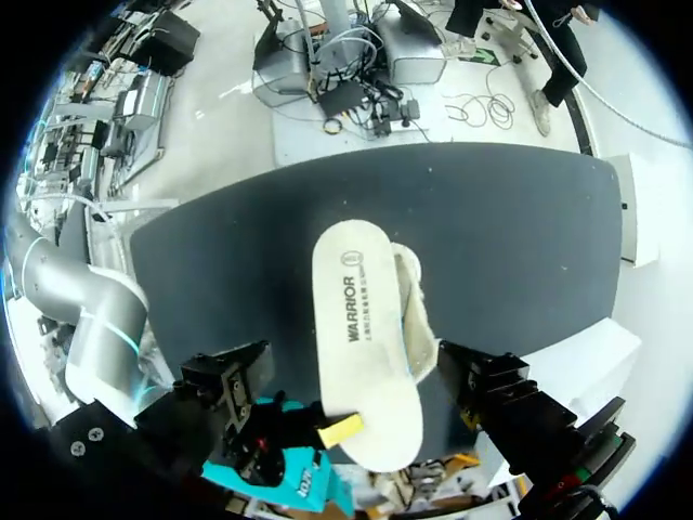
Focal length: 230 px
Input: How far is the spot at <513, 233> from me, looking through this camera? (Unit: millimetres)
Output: 280 millimetres.
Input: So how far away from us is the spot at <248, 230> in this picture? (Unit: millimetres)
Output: 324 millimetres.
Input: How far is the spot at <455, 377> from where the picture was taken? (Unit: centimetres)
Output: 8.2 centimetres.
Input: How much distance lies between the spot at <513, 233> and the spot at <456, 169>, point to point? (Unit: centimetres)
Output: 13.0 centimetres.
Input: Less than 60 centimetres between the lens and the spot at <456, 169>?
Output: Yes.
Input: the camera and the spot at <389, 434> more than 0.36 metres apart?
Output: No.
